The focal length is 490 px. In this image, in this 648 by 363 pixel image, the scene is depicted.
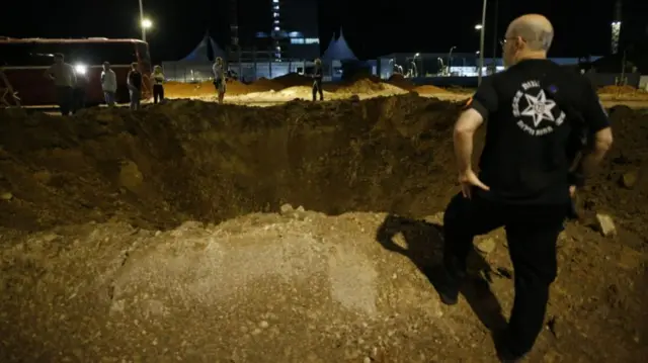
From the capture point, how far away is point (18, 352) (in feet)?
10.5

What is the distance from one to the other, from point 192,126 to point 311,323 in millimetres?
6987

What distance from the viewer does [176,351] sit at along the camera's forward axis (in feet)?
10.6

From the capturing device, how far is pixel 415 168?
9.14 meters

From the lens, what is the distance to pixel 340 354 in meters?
3.25

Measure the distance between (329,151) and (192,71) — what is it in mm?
30693

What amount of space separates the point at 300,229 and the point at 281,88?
2365 cm

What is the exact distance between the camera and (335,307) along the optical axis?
3574 millimetres

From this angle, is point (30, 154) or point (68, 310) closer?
point (68, 310)

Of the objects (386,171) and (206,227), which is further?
(386,171)

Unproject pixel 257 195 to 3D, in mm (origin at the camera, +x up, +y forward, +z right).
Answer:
(-247, 8492, -1156)

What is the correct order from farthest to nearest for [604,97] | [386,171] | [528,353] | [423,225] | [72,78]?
[604,97], [72,78], [386,171], [423,225], [528,353]

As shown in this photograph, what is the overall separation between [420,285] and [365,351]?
2.51 feet

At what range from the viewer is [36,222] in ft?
17.3

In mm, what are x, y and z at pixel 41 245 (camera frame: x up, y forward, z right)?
(-551, 4207, -2443)

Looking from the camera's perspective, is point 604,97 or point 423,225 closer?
point 423,225

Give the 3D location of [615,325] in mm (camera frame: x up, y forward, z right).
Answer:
(-1068, 3619, 2162)

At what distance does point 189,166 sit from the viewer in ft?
28.4

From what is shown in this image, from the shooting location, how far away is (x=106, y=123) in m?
9.44

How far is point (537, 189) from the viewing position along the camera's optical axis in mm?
2838

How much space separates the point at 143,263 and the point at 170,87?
25390 mm

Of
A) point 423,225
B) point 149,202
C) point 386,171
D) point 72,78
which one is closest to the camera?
point 423,225

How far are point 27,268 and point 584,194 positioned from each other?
22.6ft
